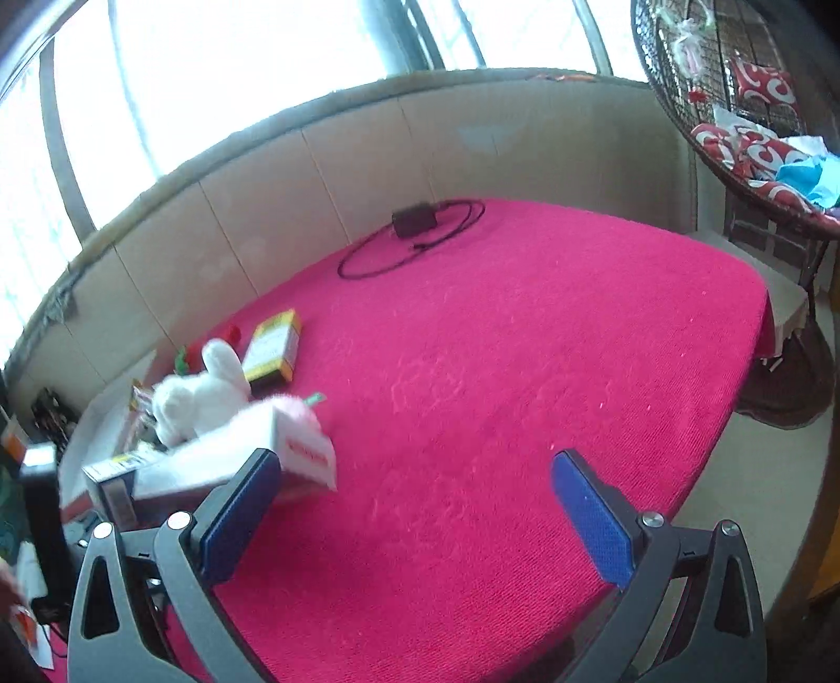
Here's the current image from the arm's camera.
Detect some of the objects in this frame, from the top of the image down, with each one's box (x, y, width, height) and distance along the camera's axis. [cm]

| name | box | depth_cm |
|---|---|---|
| black power adapter | [392, 202, 46, 37] | 47.4 |
| red toy | [183, 325, 59, 49] | 34.8 |
| white plush toy | [152, 339, 99, 109] | 20.8 |

